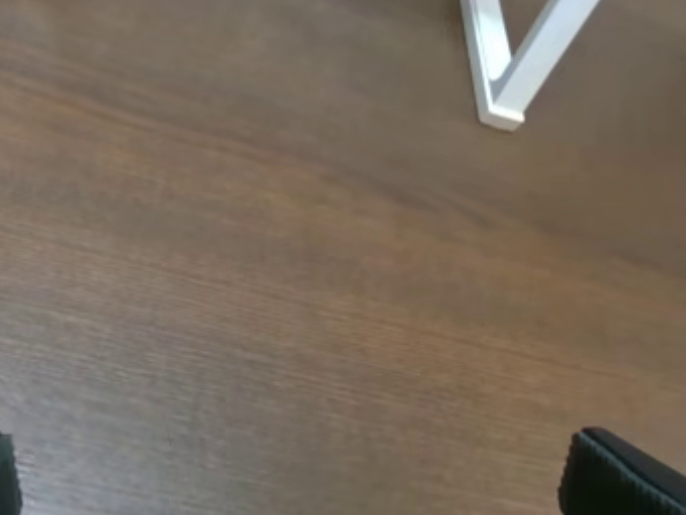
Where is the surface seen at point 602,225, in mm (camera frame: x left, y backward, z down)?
(-158, -421, -20)

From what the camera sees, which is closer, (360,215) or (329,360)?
(329,360)

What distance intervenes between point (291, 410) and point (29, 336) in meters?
0.109

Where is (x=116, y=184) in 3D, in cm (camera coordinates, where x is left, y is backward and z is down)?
(10.4, -29.4, -3.3)

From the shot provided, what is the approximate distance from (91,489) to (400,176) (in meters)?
0.224

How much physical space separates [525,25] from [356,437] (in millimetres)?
355

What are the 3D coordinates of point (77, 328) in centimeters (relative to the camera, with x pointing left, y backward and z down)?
(10.6, -25.6, 2.8)

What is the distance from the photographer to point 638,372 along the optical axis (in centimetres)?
37.1

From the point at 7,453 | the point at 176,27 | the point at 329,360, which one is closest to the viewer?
the point at 7,453

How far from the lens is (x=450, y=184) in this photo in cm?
38.3

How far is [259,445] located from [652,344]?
241 millimetres

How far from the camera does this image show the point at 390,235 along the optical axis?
0.346 metres

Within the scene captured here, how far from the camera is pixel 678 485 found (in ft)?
0.263

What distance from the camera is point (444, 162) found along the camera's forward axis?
0.390 metres

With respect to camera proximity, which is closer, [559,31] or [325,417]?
[325,417]

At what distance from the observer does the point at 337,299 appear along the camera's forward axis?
12.35 inches

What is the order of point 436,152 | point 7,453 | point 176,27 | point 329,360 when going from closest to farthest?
point 7,453 → point 329,360 → point 176,27 → point 436,152

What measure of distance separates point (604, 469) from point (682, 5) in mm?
657

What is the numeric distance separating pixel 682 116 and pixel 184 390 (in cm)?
44.7

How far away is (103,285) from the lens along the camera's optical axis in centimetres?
26.9

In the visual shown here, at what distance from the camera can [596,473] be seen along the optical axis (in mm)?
92

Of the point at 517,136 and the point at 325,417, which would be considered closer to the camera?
the point at 325,417

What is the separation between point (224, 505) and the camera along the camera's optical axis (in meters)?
0.248
